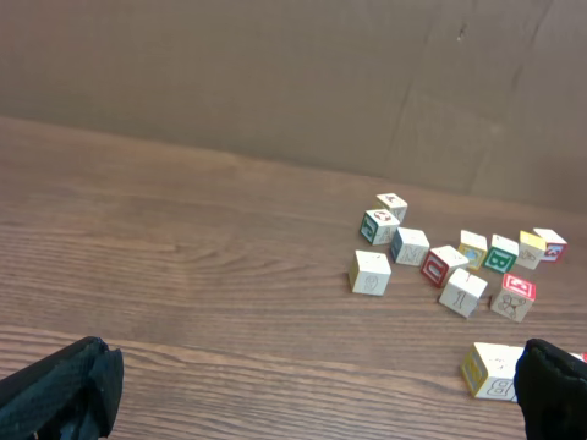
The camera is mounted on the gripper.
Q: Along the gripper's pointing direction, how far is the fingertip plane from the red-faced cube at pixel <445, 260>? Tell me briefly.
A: Roughly 0.269 meters.
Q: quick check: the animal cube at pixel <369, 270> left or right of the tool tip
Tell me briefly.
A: My answer: right.
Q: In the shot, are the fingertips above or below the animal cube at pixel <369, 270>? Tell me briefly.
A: The fingertips appear below the animal cube at pixel <369, 270> in the shot.
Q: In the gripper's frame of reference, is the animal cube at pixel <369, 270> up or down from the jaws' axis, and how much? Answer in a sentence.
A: The gripper's vertical error to the animal cube at pixel <369, 270>, expressed in its own frame, is 0.127 meters down.
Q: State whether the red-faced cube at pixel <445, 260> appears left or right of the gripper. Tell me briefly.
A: Right, that's it.
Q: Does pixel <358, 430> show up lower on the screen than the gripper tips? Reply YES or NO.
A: YES.
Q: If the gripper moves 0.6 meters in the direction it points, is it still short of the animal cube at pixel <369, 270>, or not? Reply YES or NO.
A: NO.
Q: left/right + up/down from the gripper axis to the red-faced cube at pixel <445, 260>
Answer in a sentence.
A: Move 0.141 meters to the right and 0.138 meters down.
